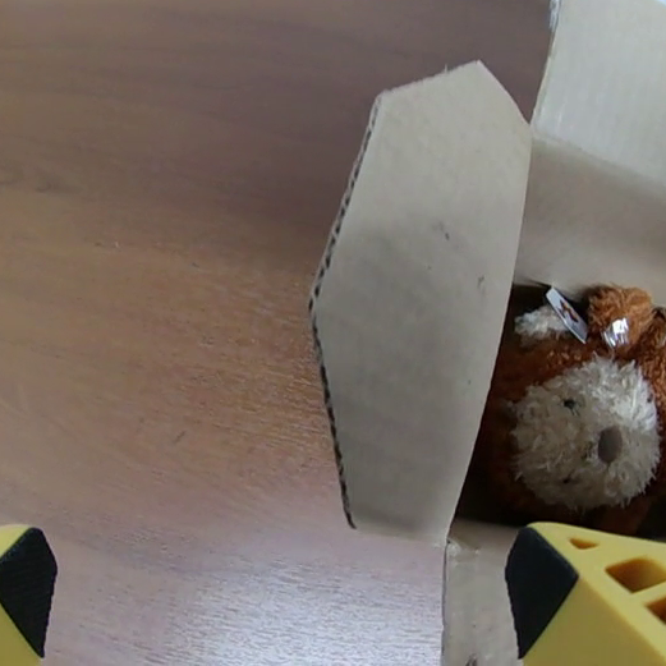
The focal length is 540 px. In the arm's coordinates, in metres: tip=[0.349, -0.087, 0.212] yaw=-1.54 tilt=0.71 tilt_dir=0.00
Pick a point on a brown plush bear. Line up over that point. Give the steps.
Brown plush bear: at (618, 412)
Going straight down, the gripper lands at: (275, 464)
Gap right in the picture ≈ 0.156 m
Gap up in the picture ≈ 0.021 m
Picture right, in the arm's axes = (cos(yaw), sin(yaw)) = (cos(-1.54), sin(-1.54)) = (0.031, -1.000)
Picture up, in the arm's axes = (-sin(yaw), cos(yaw)) = (1.000, 0.031)
Move = gap right × picture right + gap up × picture up = 0.156 × (0.031, -1.000) + 0.021 × (1.000, 0.031) = (0.026, -0.155) m
New position = tip + move = (0.349, -0.087) + (0.026, -0.155) = (0.375, -0.242) m
Length of the move = √(0.026² + (-0.155)²) = 0.157 m
Lined up before moving (within 0.02 m)? 0.157 ≥ 0.02, so no
